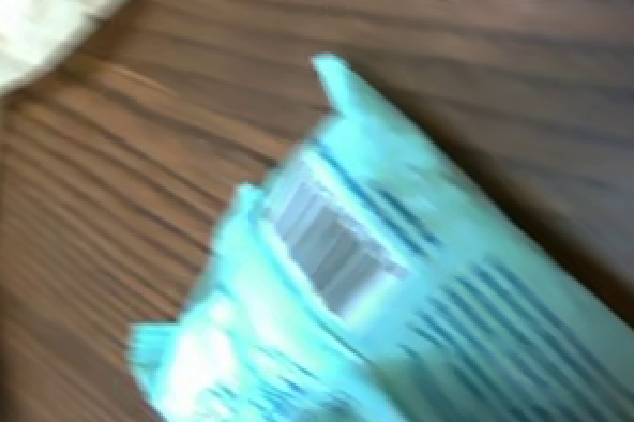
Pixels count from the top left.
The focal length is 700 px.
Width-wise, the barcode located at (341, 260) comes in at 0.012m.
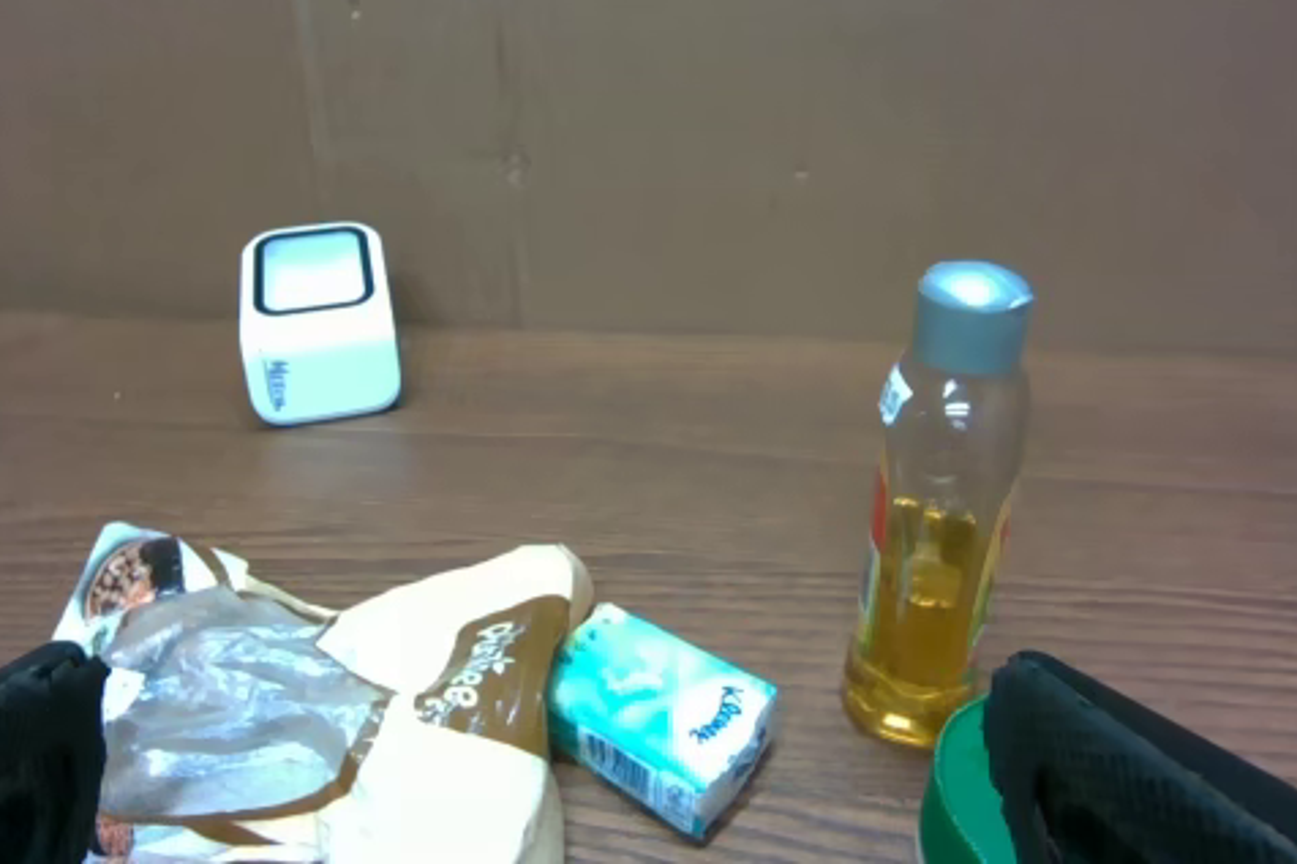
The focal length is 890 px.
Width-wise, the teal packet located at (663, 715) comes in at 0.074m.
